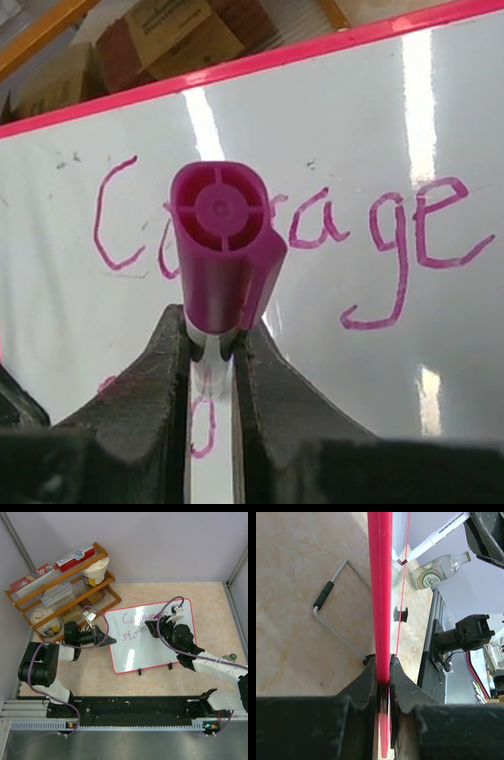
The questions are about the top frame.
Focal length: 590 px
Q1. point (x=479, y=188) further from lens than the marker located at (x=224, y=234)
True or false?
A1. true

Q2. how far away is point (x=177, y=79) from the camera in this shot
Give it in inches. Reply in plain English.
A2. 8.5in from the camera.

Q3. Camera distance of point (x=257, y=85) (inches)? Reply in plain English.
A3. Approximately 7.9in.

